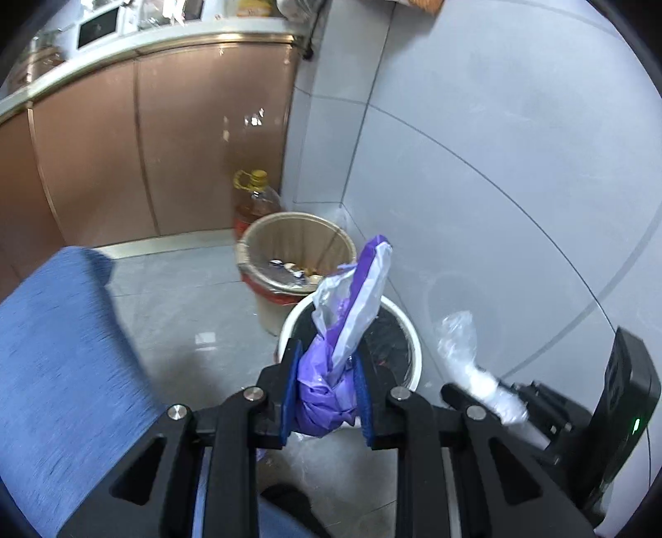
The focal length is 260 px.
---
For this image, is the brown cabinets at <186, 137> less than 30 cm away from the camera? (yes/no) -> no
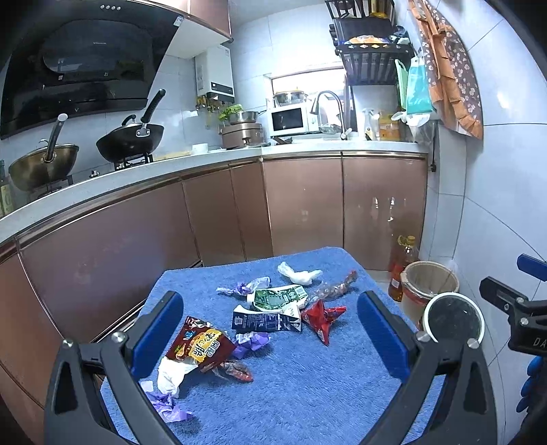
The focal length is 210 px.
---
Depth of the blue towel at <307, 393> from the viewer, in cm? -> 23.4
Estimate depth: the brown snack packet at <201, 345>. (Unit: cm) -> 25.6
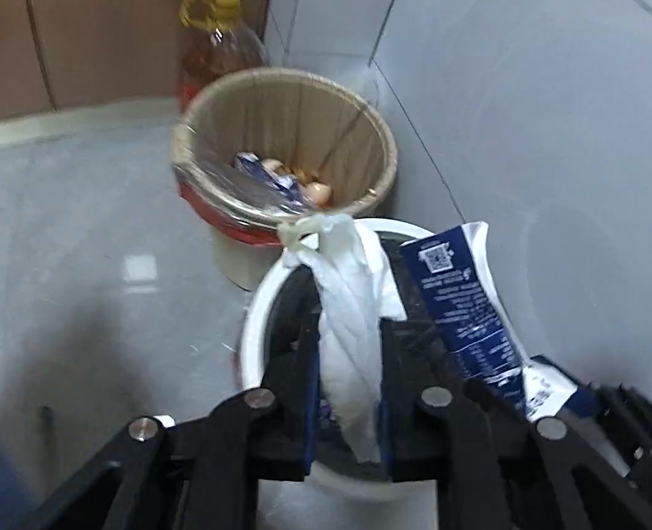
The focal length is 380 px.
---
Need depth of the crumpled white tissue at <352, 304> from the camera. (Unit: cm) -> 12.4
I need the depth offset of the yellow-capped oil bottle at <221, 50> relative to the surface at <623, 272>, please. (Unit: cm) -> 30.8
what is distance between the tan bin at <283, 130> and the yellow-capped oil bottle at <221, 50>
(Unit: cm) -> 17.5
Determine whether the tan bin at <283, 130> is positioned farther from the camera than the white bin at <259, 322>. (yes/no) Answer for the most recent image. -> yes
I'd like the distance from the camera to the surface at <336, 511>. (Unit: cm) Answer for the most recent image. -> 48.4
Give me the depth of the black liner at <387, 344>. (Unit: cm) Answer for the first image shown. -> 48.8
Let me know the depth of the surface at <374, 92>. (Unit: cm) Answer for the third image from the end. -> 46.8
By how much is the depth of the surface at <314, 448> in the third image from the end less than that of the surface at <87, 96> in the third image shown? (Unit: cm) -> 9.6
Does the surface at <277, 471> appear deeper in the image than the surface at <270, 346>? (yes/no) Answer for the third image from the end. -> no
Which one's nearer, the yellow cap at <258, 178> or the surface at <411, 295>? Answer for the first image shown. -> surface at <411, 295>
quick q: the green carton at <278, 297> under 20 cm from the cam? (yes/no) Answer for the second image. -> no
